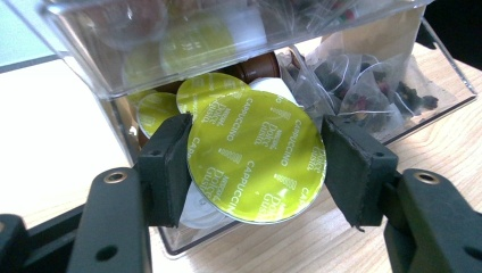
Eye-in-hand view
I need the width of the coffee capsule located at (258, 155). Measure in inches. 1.8
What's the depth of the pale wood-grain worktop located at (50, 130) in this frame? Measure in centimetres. 28.9
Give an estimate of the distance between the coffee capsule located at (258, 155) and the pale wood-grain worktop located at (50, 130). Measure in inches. 12.2
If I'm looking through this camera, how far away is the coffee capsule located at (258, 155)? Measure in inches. 3.2
